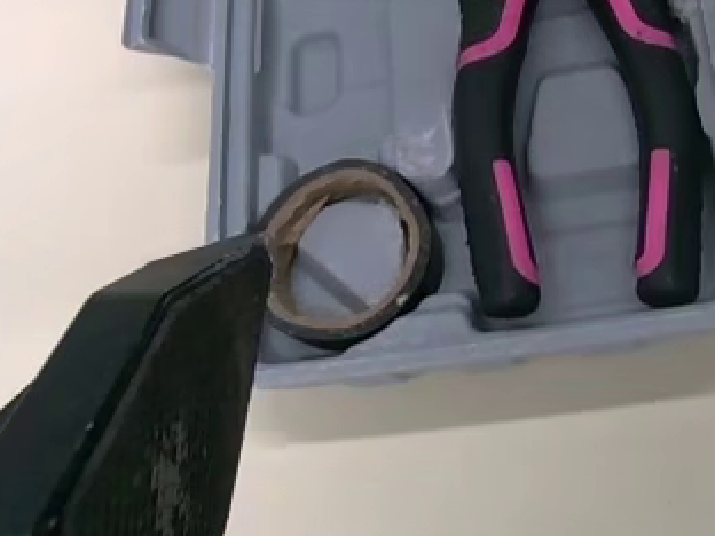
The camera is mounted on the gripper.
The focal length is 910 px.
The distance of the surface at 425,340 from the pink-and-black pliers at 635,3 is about 8.8 cm.
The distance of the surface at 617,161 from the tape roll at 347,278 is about 6.6 cm.
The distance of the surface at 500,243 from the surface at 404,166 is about 3.2 cm.
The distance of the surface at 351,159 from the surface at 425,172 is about 1.8 cm.
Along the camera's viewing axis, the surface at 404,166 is 20.6 cm out.
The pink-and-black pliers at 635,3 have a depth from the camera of 19.1 cm.
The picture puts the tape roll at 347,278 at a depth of 20.7 cm.
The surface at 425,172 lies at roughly 20.3 cm from the camera.
